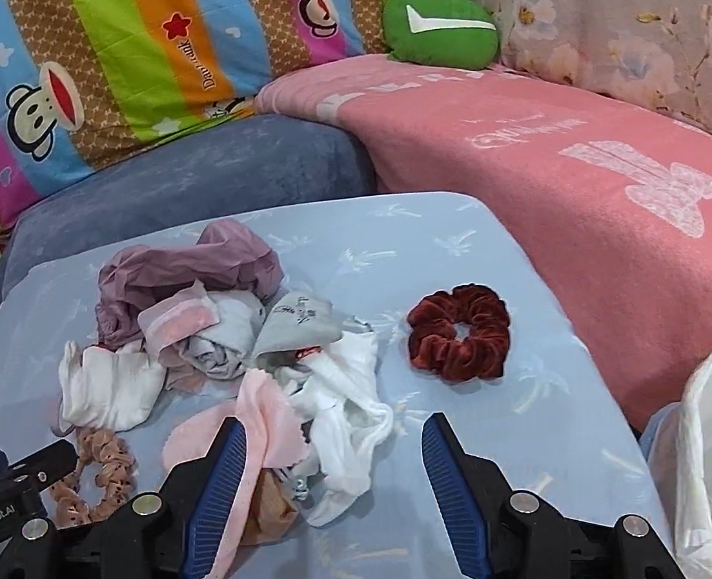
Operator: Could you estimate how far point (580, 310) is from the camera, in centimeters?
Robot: 41.3 centimeters, roughly.
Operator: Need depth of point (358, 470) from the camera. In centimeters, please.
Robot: The depth is 18.4 centimeters.
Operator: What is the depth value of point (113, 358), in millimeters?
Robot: About 251 millimeters.
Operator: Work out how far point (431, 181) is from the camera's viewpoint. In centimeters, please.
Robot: Point (431, 181) sits about 58.4 centimeters away.
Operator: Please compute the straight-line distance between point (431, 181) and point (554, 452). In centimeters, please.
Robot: Roughly 45.9 centimeters in a straight line.
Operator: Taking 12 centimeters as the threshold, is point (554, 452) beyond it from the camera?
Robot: Yes.
